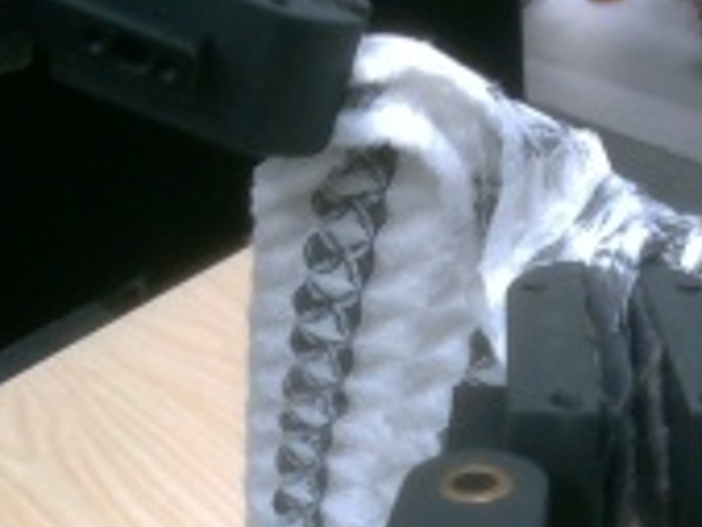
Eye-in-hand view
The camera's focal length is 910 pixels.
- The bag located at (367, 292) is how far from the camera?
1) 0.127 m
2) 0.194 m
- 1
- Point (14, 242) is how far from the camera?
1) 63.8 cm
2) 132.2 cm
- 2
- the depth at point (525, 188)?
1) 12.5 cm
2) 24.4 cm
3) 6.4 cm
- 1
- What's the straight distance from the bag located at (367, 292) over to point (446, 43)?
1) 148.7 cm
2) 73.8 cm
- 1
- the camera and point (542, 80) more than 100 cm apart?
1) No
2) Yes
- 2
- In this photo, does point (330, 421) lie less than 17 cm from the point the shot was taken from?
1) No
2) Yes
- 2
